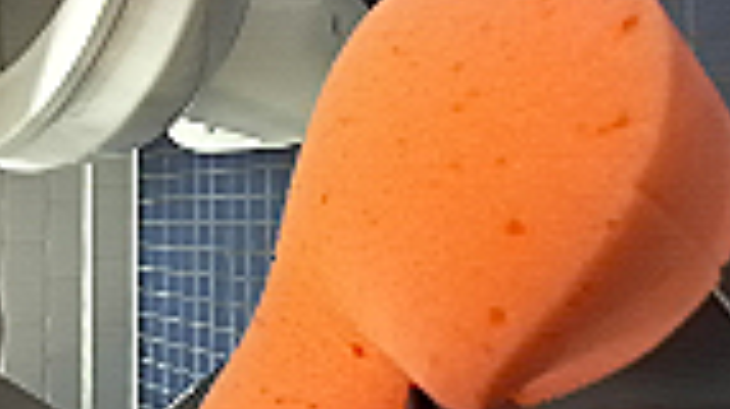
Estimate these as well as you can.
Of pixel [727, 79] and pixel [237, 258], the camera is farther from pixel [237, 258].
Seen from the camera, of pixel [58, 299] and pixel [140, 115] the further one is pixel [58, 299].
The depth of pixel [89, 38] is 33 cm.
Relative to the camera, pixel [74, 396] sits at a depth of 91 cm.
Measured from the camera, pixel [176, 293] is 94 cm away.
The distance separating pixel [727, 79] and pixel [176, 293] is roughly 97 cm.
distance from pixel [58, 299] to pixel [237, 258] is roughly 38 cm
